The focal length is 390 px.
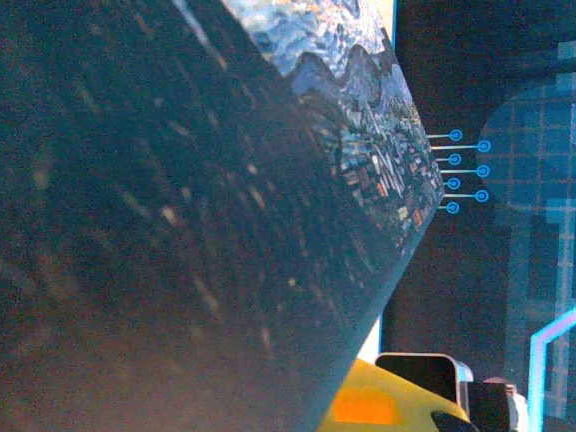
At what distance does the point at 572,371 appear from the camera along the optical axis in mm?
521

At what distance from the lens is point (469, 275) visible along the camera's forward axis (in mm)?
582

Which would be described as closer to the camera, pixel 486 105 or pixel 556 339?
pixel 556 339

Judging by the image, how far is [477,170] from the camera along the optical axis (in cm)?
58.4

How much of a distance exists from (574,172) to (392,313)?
0.323 metres

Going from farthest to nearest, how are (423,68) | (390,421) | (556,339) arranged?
(423,68) > (556,339) > (390,421)

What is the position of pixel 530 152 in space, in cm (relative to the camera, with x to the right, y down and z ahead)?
(34.3, -9.0, 55.5)

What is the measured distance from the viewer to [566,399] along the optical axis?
0.523m

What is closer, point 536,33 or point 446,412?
point 446,412

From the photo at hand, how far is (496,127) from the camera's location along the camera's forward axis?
0.575 metres

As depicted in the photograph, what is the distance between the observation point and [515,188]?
0.561m

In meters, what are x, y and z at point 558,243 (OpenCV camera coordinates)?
(0.370, 0.038, 0.536)

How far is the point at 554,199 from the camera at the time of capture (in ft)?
1.771

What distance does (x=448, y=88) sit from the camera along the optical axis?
1.992ft

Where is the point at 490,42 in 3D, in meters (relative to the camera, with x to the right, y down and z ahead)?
(0.300, -0.257, 0.584)

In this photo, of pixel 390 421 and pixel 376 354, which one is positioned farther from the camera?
pixel 376 354

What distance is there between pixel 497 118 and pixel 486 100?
0.032 meters

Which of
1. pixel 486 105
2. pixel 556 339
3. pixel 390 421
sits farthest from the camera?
pixel 486 105

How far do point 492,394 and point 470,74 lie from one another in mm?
547

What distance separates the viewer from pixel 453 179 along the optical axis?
598 mm

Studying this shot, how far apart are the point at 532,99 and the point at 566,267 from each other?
0.238m

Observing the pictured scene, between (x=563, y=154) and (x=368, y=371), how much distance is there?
1.963 ft

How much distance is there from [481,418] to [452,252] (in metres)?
0.459
